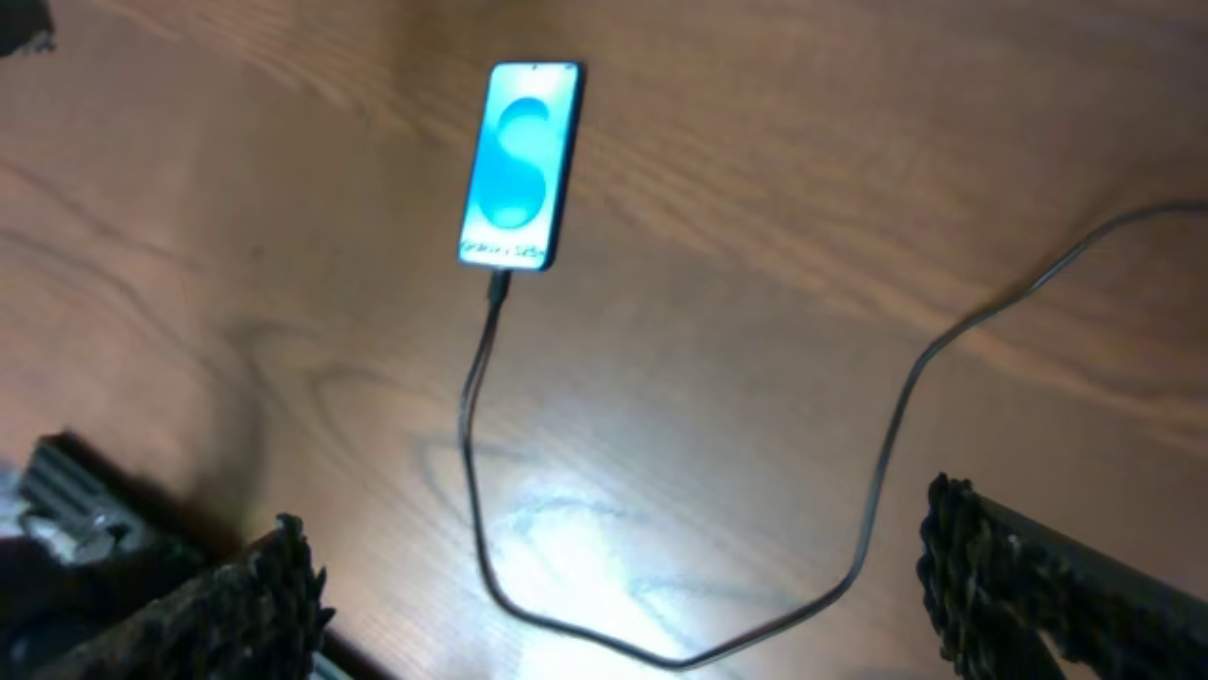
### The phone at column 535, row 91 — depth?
about 45.5 cm

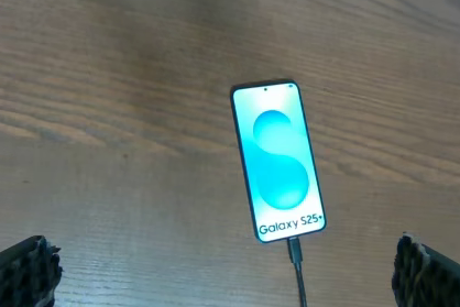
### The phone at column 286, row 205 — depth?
about 35.8 cm

